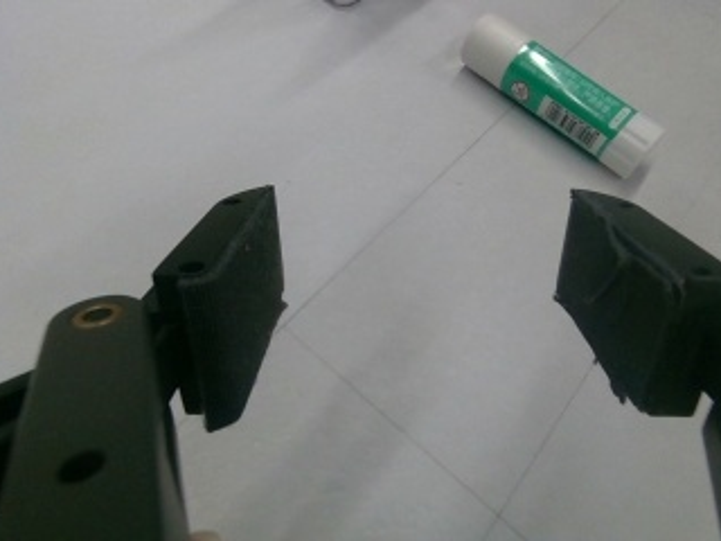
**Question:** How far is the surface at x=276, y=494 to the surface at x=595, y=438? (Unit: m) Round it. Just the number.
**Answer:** 0.11

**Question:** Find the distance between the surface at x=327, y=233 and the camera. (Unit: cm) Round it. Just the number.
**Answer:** 19

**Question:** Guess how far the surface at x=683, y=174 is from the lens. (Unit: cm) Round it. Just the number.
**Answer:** 22

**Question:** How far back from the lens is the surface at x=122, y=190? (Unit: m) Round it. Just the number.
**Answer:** 0.20

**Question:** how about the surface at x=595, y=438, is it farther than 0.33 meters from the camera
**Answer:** No

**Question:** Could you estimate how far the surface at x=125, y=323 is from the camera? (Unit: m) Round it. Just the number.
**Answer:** 0.08

